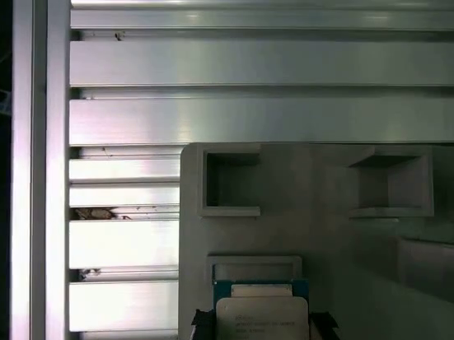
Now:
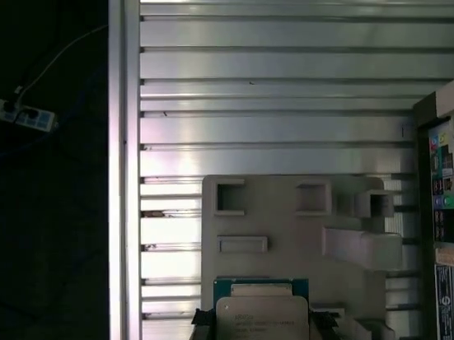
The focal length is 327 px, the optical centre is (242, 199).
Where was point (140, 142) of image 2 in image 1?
[70, 86]
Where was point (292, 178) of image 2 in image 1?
[345, 149]
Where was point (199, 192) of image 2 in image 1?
[176, 174]
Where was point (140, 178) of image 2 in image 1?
[69, 148]
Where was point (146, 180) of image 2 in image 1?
[80, 152]
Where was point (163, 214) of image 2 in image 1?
[111, 214]
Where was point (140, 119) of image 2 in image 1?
[71, 46]
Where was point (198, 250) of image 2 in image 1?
[174, 279]
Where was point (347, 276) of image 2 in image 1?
[442, 326]
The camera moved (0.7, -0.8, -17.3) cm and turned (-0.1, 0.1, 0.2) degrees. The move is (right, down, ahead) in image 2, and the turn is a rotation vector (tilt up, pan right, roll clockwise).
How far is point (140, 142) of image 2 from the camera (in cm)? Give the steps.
In image 1: (70, 86)
Lens distortion: small
Corrected for the turn = (70, 86) rotated by (0.1, -0.1, -0.2) degrees = (69, 86)
Parallax in x = 69 - 140 = -71 px
Pixels from centre = 69 - 242 = -173 px
Depth = (focal length * move right - pixels from centre * move ahead) / parallax = (327 * 0.7 - (-173) * (-17.3)) / (-71) = (228.9 - 2992.9) / (-71) = -2764 / (-71) = 38.9 cm
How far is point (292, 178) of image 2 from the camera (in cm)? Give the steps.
In image 1: (345, 149)
Lens distortion: small
Corrected for the turn = (345, 149) rotated by (0.1, -0.1, -0.2) degrees = (344, 148)
Parallax in x = 344 - 292 = 52 px
Pixels from centre = 344 - 242 = 102 px
Depth = (focal length * move right - pixels from centre * move ahead) / parallax = (327 * 0.7 - 102 * (-17.3)) / 52 = (228.9 - (-1764.6)) / 52 = 1993.5 / 52 = 38.3 cm
